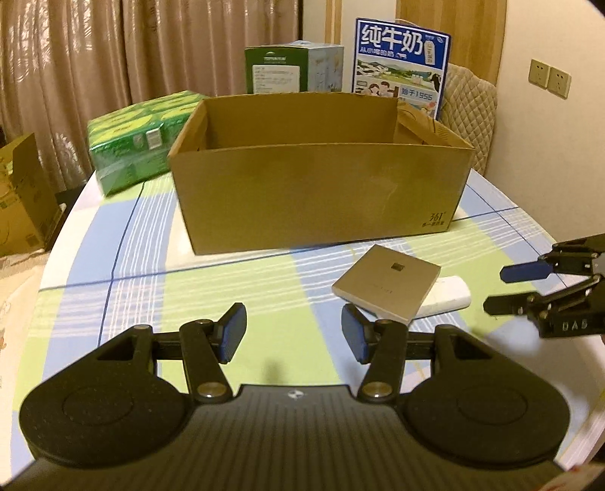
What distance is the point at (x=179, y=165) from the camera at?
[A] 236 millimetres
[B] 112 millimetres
[A] 236 millimetres
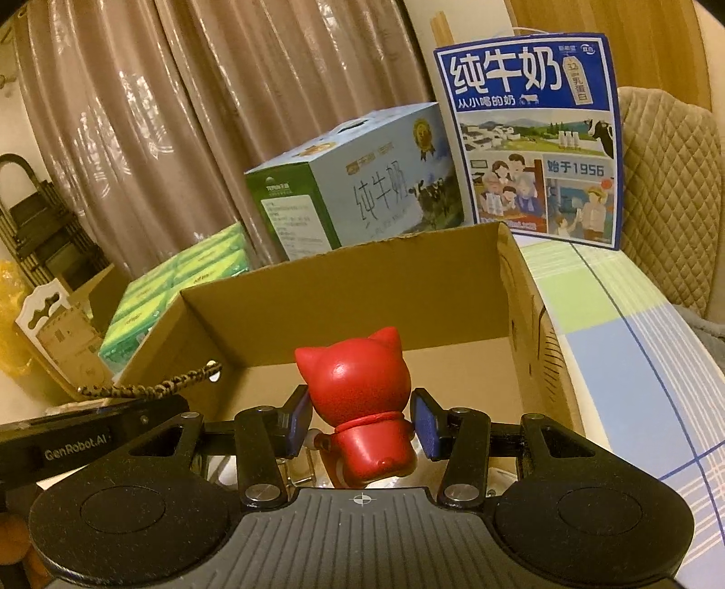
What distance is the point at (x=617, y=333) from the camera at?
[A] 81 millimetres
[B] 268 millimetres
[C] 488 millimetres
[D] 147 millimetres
[B] 268 millimetres
